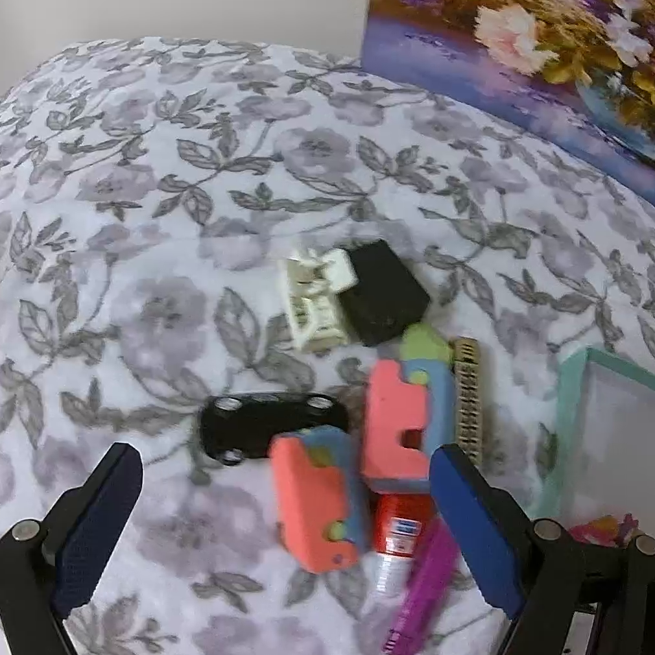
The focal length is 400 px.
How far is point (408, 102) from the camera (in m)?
0.34
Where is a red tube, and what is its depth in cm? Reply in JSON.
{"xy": [399, 534], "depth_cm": 17.3}
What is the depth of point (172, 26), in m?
0.42
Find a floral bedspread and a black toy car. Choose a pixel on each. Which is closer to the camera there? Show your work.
Floral bedspread: at (104, 297), depth ≈ 25.0 cm
Black toy car: at (259, 427), depth ≈ 18.8 cm
Comparison: 18.8 < 25.0
Closer to the camera: black toy car
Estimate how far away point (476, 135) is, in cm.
31.8
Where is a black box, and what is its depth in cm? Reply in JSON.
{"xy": [382, 290], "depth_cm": 21.7}
